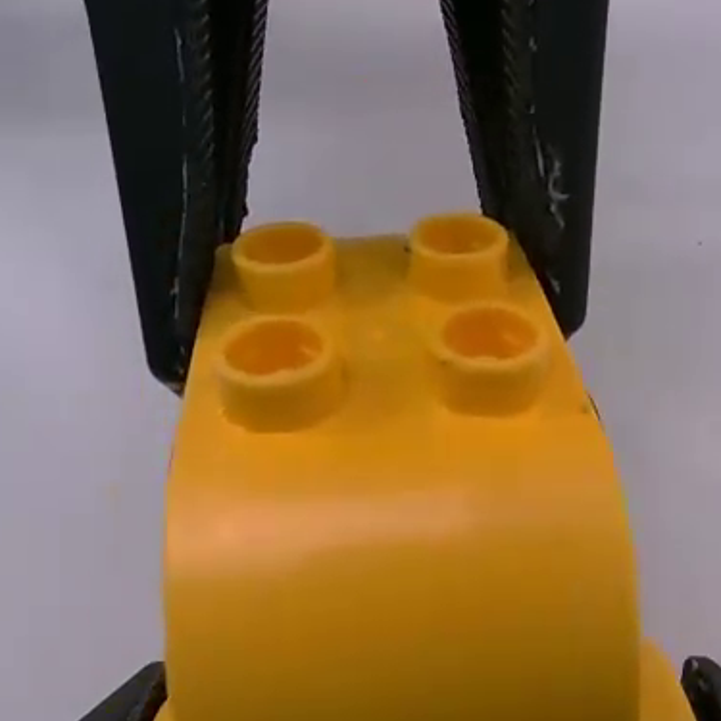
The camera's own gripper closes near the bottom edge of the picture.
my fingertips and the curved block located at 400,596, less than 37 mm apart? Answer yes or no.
no
